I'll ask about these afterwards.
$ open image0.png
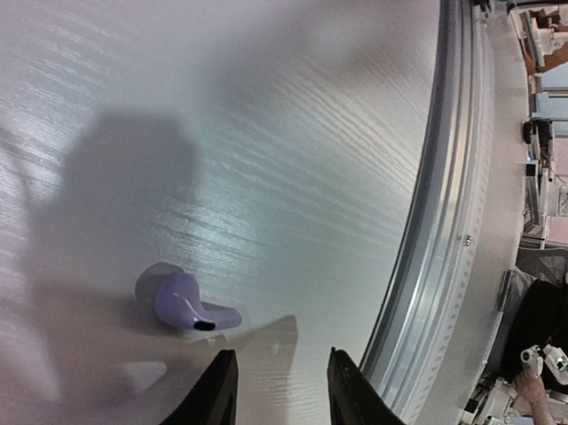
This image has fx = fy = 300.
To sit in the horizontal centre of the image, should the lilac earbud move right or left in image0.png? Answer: Right.
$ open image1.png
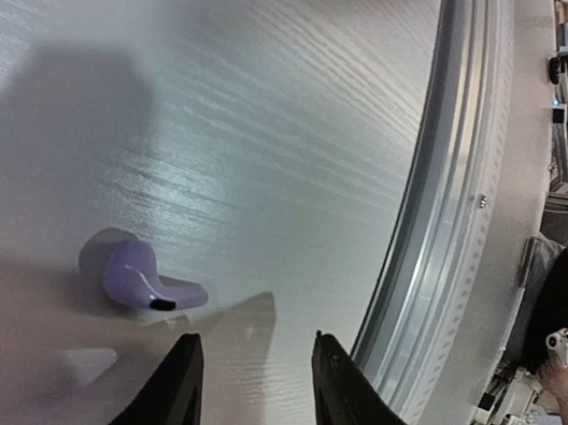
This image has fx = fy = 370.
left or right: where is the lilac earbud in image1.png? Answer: Left.
